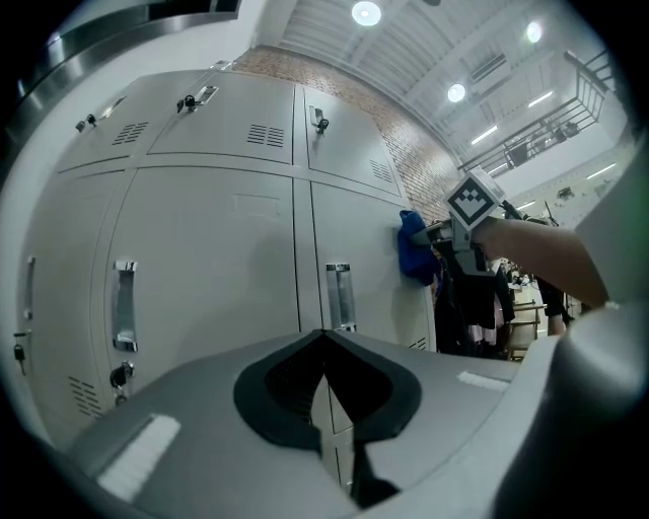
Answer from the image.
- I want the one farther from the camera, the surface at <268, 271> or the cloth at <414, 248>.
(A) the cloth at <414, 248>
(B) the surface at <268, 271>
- (A) the cloth at <414, 248>
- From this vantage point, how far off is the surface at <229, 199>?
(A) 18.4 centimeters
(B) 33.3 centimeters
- (A) 18.4 centimeters
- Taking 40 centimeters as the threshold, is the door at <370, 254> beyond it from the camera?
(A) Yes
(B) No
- (B) No
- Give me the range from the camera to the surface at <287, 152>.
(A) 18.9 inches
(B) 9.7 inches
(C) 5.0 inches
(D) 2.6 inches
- (B) 9.7 inches
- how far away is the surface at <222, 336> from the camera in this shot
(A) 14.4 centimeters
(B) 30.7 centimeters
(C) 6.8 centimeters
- (A) 14.4 centimeters
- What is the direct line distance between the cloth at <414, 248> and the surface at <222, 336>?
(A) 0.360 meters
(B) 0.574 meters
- (A) 0.360 meters
